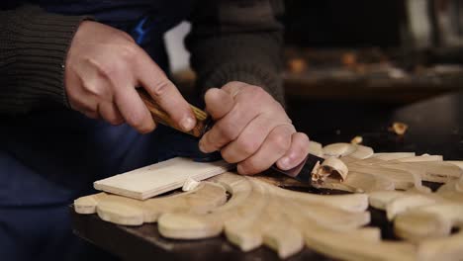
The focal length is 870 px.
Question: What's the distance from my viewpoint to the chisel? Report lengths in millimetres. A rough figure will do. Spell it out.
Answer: eight hundred eleven millimetres

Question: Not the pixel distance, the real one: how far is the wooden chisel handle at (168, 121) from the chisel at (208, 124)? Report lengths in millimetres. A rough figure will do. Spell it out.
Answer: thirty-seven millimetres

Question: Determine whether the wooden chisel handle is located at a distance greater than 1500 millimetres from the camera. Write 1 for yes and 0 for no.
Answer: 0

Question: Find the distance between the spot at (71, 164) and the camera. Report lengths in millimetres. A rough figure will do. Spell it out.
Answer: nine hundred seventy-seven millimetres

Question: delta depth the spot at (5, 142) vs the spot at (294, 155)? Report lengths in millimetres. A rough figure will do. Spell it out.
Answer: one hundred sixty-one millimetres

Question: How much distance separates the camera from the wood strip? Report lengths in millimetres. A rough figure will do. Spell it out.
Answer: seven hundred ninety millimetres

